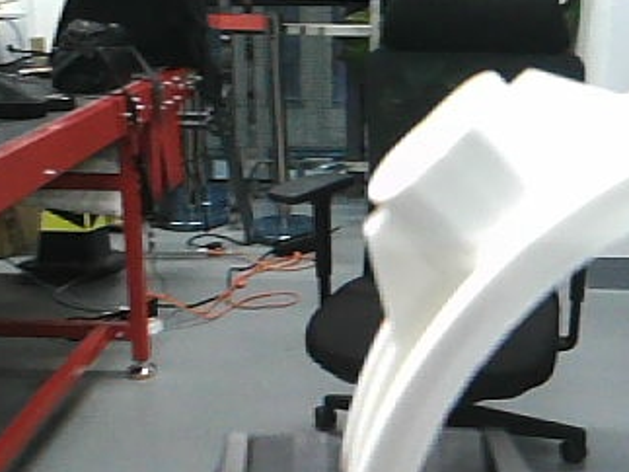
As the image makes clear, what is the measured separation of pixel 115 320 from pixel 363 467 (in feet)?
9.446

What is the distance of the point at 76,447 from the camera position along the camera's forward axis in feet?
7.511

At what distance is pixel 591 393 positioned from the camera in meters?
2.453

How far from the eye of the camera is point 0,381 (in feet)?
8.584

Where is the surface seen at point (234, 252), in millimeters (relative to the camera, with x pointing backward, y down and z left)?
(-3520, 60, 288)

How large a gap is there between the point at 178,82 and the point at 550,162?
2.757 m

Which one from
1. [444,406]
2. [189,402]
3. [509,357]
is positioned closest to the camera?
[444,406]

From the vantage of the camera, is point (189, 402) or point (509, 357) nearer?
point (509, 357)

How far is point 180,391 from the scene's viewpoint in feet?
8.300

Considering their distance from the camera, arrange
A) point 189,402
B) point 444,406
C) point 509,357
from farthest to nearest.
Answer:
point 189,402 → point 509,357 → point 444,406

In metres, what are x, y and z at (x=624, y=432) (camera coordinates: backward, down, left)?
(-2.264, 0.467, -0.739)

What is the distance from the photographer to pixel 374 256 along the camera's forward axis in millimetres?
91

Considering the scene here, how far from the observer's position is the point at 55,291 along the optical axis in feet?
10.481

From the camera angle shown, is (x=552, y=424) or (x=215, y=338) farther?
(x=215, y=338)

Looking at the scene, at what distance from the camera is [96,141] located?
223.5cm

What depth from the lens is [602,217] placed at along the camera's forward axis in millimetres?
77

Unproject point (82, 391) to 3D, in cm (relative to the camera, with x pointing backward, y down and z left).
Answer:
(-255.4, 40.5, 60.2)

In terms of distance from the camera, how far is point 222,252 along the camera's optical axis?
11.565 ft

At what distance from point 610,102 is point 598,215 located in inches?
0.73

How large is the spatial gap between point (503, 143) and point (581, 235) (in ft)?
0.042

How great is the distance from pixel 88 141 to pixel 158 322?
2.800 ft
